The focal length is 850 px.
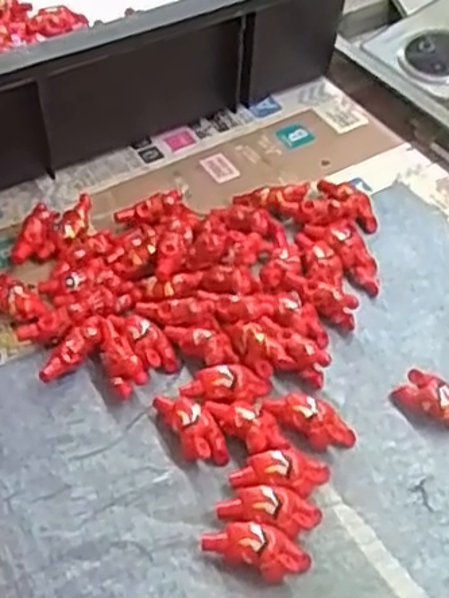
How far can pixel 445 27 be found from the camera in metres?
0.56

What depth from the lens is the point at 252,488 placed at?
13.98 inches

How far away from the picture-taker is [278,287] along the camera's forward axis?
1.416ft

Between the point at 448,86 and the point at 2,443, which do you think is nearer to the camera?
the point at 2,443

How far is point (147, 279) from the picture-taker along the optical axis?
42.3 centimetres

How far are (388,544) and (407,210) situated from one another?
20.5 centimetres

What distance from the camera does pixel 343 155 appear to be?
516 millimetres

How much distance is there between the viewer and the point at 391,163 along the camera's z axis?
1.667 feet

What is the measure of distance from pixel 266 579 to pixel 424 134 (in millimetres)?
297

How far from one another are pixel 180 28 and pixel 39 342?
0.595ft

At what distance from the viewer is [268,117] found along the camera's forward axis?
53.7cm

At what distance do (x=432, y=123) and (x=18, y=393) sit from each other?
11.69 inches

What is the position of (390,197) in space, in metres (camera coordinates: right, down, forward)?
(0.095, -0.059, 0.492)

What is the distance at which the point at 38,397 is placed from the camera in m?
0.40

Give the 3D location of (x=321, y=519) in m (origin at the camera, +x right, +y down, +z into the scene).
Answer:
(0.040, 0.091, 0.356)

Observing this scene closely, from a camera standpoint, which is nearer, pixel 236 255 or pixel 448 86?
pixel 236 255

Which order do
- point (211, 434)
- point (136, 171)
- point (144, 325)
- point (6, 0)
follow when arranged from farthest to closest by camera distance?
point (6, 0)
point (136, 171)
point (144, 325)
point (211, 434)

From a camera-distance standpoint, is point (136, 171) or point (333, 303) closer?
point (333, 303)

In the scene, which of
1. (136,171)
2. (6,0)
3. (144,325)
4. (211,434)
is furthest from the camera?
(6,0)

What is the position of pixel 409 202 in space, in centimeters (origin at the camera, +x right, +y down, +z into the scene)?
(10.6, -5.5, 49.1)

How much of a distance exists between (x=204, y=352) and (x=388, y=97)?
23.9cm

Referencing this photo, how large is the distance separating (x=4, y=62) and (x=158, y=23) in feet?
0.28

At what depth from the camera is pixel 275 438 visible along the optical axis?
0.37 metres
